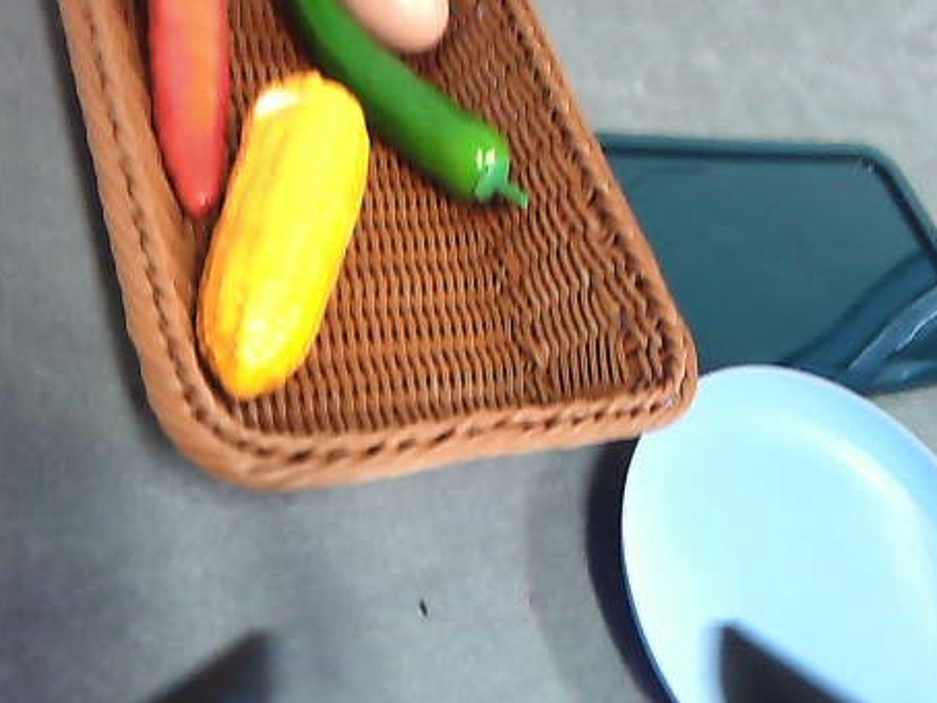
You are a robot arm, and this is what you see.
forward gap from the fingertips along the approach axis to the green pepper near (394, 92) - 31.8 cm
the green pepper near (394, 92) vertical misalignment, end effector frame - 6.4 cm up
L/R of the carrot near (189, 52) w.r.t. gripper - left
the green pepper near (394, 92) horizontal side vs hand - left
TCP to the carrot near (189, 52) along tool axis - 27.2 cm
